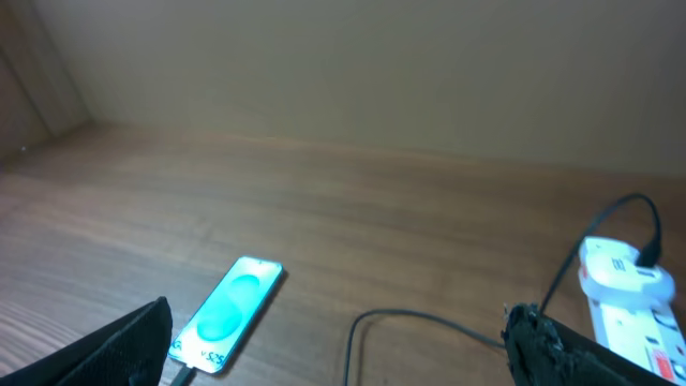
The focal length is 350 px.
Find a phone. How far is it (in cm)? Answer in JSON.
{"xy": [206, 343], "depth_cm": 35.9}
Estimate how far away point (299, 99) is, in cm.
70.8
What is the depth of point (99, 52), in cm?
83.4
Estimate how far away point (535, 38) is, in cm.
50.5
